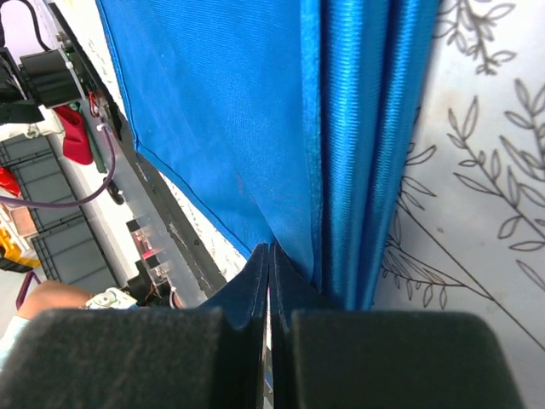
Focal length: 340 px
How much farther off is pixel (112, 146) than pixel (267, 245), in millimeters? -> 387
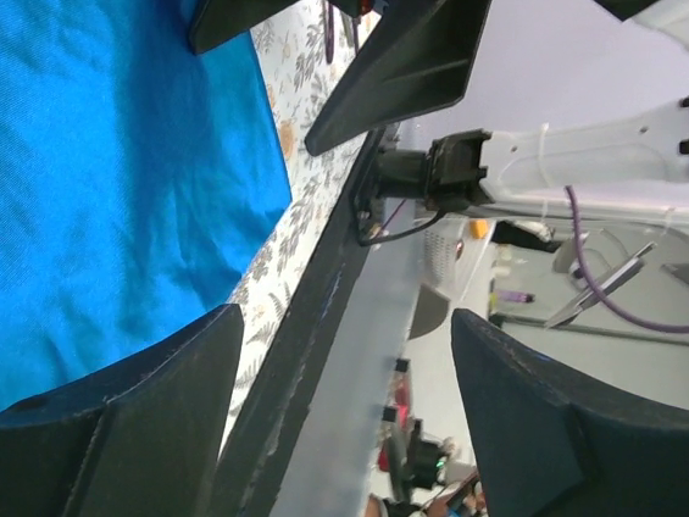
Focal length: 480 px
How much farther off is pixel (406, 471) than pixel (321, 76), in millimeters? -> 651
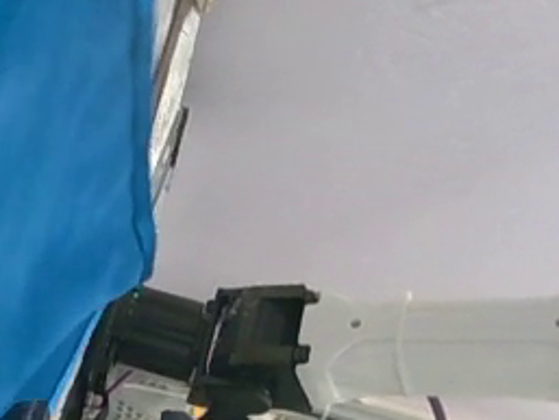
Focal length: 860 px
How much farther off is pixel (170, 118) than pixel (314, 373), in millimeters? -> 123
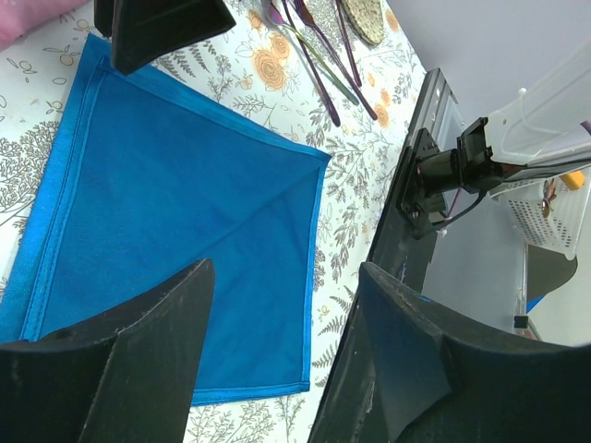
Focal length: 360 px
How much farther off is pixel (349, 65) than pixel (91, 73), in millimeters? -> 250
